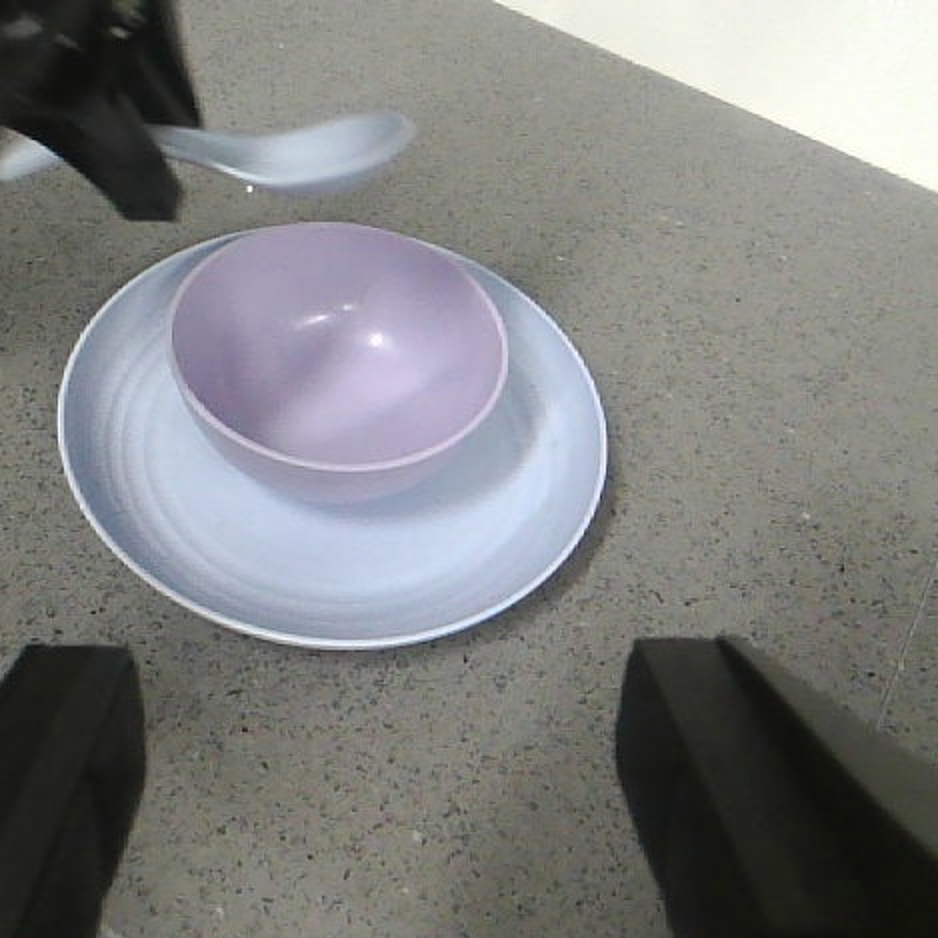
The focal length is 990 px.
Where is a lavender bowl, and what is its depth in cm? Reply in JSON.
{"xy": [341, 351], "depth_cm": 44.0}
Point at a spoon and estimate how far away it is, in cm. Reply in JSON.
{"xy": [337, 155], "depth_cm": 33.1}
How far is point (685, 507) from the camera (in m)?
0.435
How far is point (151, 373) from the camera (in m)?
0.434
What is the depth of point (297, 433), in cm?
41.8
